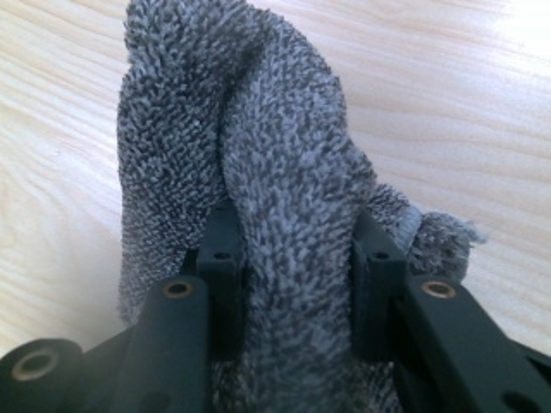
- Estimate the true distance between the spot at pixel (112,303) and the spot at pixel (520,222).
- 16.5 centimeters
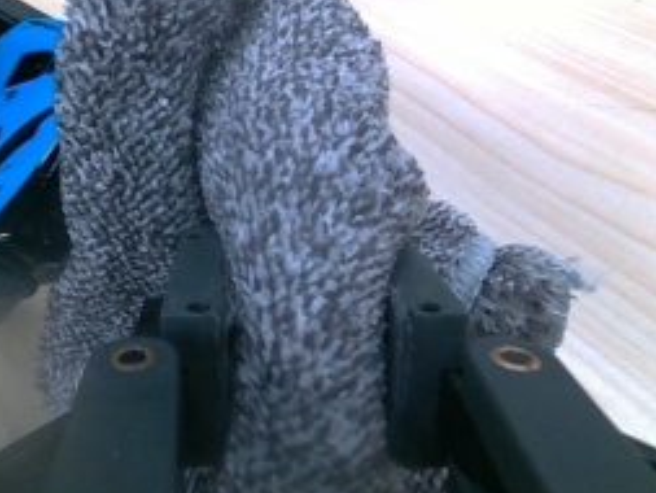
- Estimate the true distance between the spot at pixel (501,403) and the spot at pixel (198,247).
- 4.9 centimeters
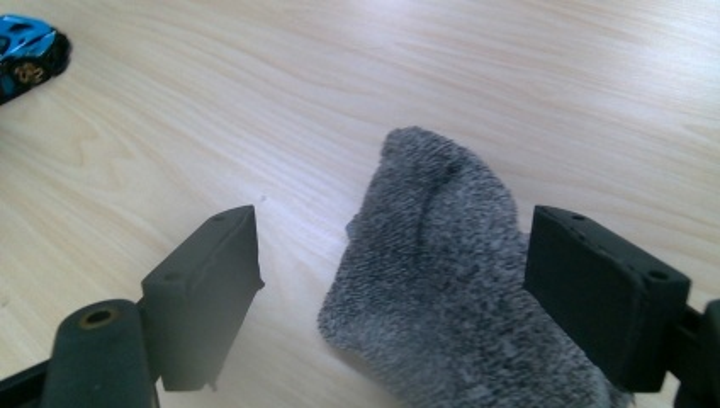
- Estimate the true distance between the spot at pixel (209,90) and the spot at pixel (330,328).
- 19.4 centimeters
